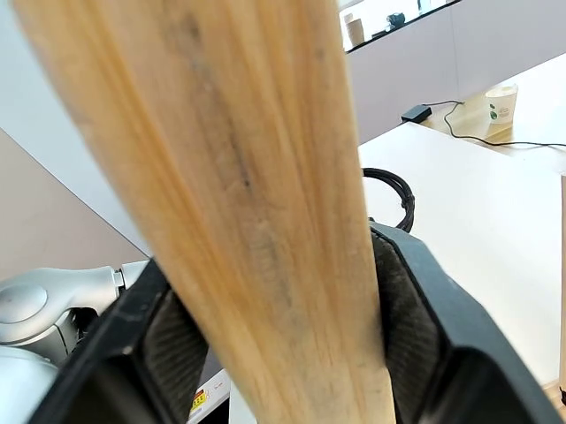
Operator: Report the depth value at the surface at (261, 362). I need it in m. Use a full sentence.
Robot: In this image, the depth of the surface at (261, 362) is roughly 0.068 metres.
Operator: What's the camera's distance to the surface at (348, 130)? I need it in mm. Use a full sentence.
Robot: From the lens, the surface at (348, 130) is about 52 millimetres away.
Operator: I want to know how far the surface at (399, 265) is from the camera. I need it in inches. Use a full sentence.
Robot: The distance from the camera to the surface at (399, 265) is 2.5 inches.
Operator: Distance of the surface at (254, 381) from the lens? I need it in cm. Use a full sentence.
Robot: Measured from the camera, the surface at (254, 381) is 7.2 centimetres away.
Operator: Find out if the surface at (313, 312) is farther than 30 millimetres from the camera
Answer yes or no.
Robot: yes
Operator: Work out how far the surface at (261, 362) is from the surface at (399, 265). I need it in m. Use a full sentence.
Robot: The 3D distance between the surface at (261, 362) and the surface at (399, 265) comes to 0.042 metres.
